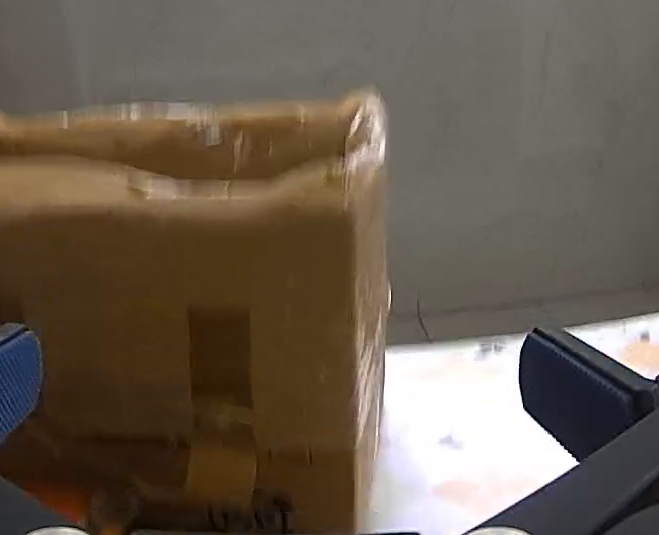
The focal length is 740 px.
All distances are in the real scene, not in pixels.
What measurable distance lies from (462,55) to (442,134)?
18.0 cm

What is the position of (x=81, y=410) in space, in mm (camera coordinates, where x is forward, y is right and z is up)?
(355, -120, -73)

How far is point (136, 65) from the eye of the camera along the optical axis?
1.52 m

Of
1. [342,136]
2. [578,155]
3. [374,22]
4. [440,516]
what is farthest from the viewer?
[578,155]

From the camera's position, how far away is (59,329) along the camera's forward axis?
1.114ft

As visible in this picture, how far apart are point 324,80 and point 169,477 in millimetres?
1315

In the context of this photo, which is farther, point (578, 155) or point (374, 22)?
point (578, 155)

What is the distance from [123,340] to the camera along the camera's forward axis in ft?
1.10

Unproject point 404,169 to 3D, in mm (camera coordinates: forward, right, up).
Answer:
(1669, 168, 218)

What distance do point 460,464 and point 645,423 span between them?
0.42 meters

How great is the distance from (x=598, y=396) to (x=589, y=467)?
0.03m

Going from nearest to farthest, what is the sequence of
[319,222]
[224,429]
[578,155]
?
1. [319,222]
2. [224,429]
3. [578,155]

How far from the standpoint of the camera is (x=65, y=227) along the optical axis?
1.043 feet

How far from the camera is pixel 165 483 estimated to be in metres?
0.36

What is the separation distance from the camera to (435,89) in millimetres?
1605

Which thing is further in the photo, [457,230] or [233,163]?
[457,230]

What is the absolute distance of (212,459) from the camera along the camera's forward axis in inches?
12.33

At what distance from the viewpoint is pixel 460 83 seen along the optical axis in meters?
1.60

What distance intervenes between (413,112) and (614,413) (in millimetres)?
1569

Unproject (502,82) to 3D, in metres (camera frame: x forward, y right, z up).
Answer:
(1.613, 0.390, 0.402)

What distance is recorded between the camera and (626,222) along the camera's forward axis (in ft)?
5.81

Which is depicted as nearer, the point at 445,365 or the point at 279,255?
the point at 279,255

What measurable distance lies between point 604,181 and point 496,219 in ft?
0.93
